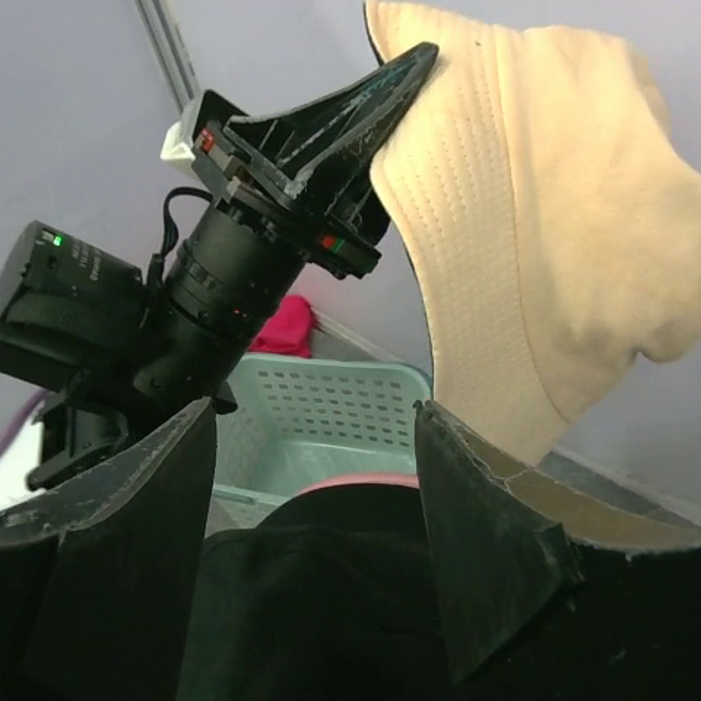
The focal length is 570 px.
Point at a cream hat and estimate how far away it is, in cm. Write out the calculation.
Pixel: (573, 249)
Opposite edges: (406, 246), (686, 163)
Apparent size = √((686 - 406)² + (246 - 163)²) = 292 px
Physical size ≈ 11.2 cm
Depth = focal length · physical size / apparent size = 570 · 11.2 / 292 = 21.9 cm
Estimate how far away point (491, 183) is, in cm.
21.9
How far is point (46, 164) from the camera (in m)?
0.742
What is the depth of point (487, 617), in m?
0.087
